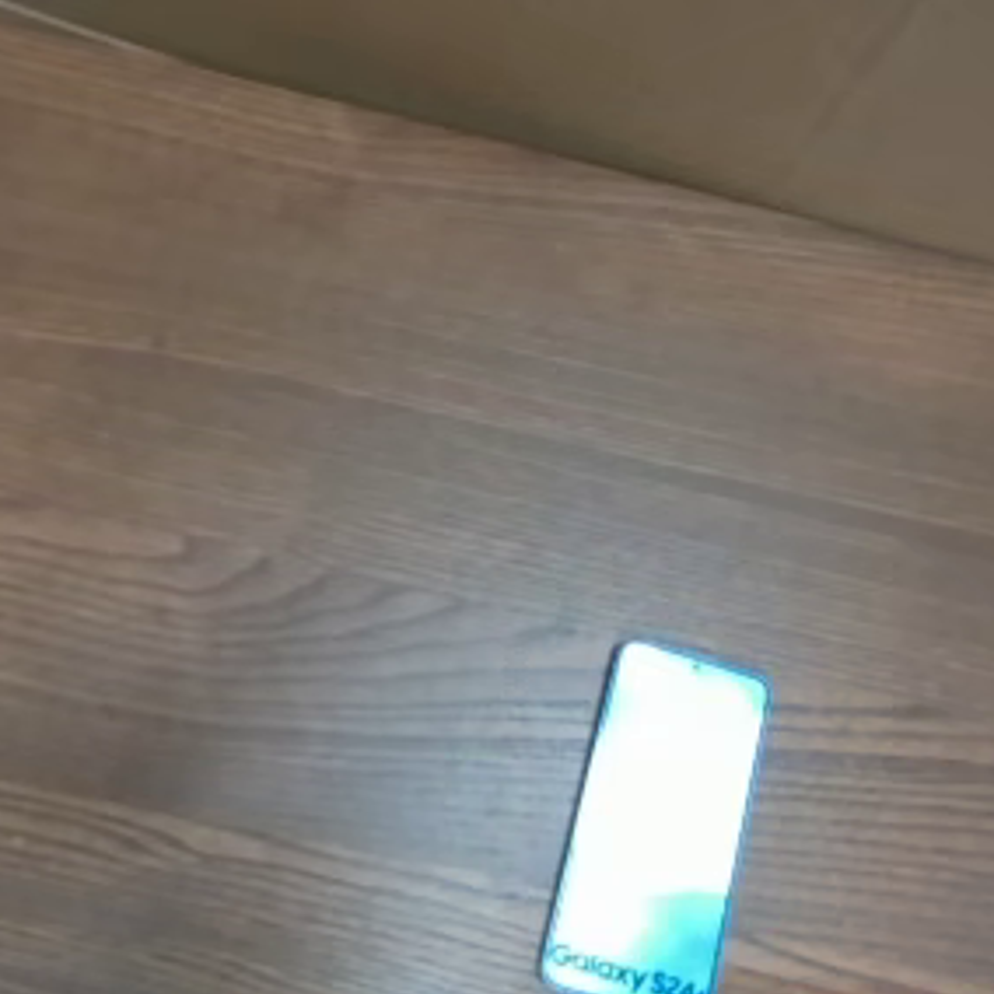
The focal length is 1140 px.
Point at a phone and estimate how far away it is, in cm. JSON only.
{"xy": [642, 894], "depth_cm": 50.0}
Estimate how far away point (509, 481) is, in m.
0.559
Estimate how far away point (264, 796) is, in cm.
49.9
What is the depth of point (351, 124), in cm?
61.0
